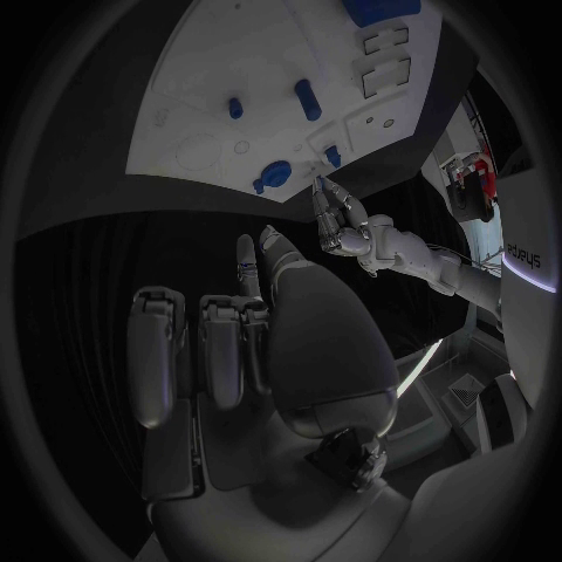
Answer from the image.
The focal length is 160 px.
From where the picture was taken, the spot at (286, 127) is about 6.9 in away.
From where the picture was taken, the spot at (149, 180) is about 6.5 in away.
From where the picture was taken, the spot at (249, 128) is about 6.2 in away.
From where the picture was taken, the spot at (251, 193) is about 13.3 in away.
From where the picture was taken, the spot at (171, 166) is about 6.6 in away.
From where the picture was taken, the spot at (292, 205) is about 20.4 in away.
